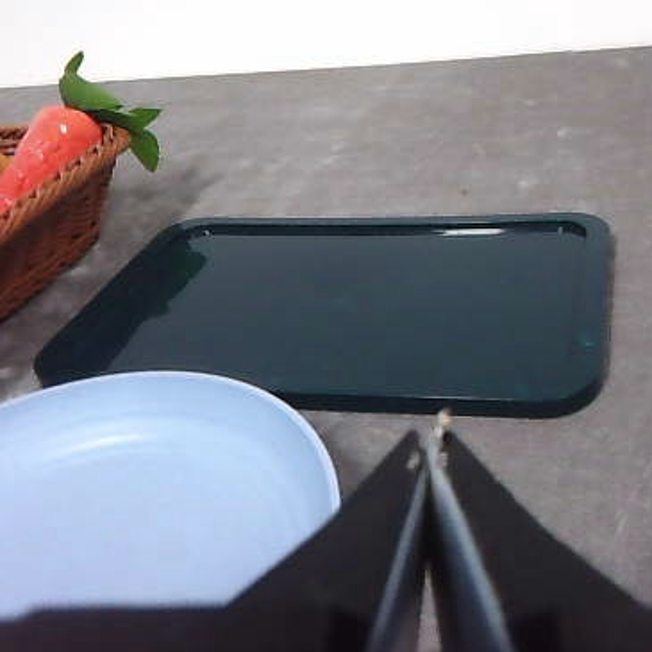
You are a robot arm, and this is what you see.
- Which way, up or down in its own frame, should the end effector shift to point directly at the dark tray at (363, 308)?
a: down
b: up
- a
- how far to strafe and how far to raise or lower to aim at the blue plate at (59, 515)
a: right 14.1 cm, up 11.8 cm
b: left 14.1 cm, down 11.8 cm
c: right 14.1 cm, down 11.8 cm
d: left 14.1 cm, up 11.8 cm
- b
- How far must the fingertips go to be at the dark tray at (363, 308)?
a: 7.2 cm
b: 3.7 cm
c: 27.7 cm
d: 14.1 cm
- c
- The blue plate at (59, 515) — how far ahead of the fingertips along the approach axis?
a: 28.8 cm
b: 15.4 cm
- b
